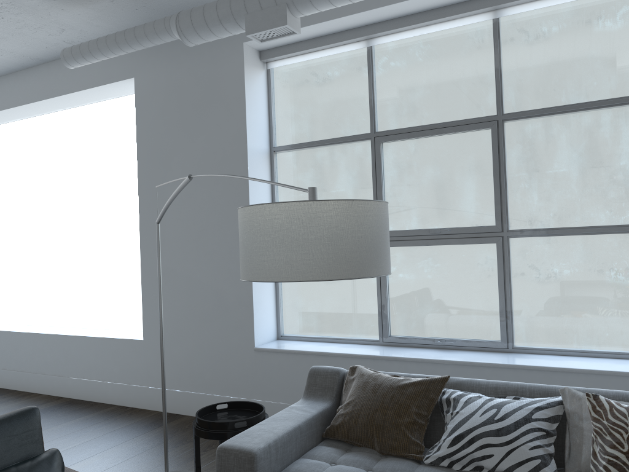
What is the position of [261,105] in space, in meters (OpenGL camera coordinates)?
(-0.43, 1.05, -4.38)

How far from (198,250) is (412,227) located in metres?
13.6

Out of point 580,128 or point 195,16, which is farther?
point 580,128

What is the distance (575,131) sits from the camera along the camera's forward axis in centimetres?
1896

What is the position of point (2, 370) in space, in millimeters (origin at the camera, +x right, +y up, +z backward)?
(-3230, -1388, -5634)

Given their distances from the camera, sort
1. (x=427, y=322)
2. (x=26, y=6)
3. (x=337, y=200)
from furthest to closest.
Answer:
(x=427, y=322), (x=26, y=6), (x=337, y=200)

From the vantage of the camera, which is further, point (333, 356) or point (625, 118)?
point (625, 118)

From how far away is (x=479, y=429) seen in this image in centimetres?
227

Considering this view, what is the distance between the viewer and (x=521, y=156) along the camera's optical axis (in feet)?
58.6

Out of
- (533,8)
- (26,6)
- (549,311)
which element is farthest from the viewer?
(549,311)

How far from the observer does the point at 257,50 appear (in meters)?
4.36

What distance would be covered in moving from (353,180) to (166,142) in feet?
39.3

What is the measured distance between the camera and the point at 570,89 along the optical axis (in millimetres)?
18826

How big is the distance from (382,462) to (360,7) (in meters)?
2.89

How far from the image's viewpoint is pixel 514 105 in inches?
723

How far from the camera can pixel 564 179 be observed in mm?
19197

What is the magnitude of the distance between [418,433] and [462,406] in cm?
23

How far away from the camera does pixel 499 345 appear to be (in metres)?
3.62

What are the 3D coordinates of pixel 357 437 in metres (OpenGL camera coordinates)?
(0.20, -0.94, -2.54)

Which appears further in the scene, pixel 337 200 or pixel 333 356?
pixel 333 356

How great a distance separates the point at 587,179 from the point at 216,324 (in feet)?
59.5

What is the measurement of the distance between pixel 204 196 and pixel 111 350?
1.71 m

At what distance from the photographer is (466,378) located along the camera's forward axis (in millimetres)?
2637
